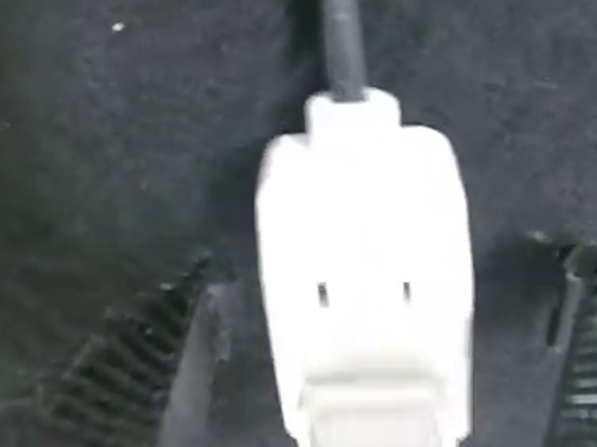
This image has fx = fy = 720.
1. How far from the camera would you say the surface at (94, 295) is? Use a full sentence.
Along the camera's viewing axis, the surface at (94, 295) is 13.4cm out.
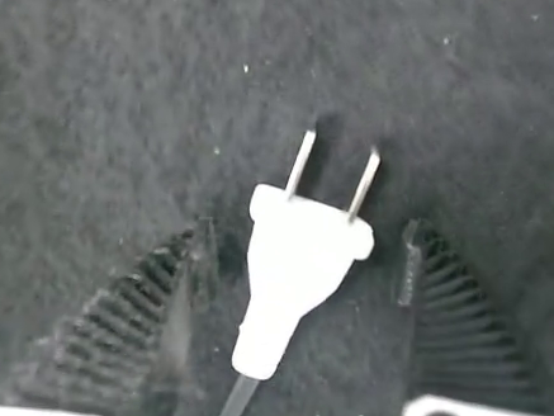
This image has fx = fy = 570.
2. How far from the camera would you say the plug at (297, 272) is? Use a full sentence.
Along the camera's viewing axis, the plug at (297, 272) is 11.7cm out.
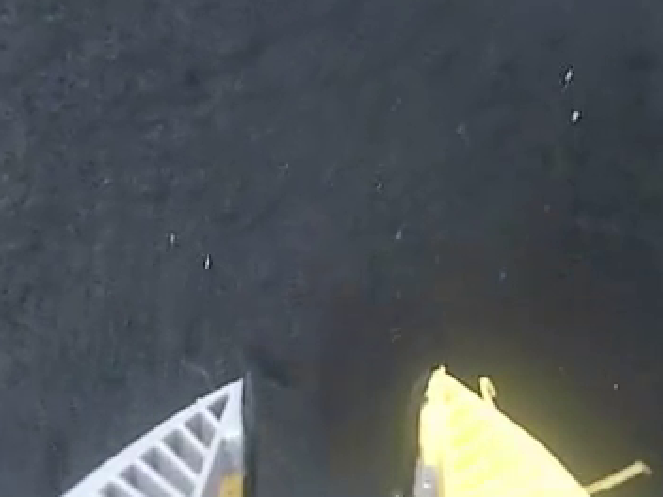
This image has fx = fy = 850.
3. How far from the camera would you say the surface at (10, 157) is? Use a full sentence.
Along the camera's viewing axis, the surface at (10, 157) is 18.8cm out.
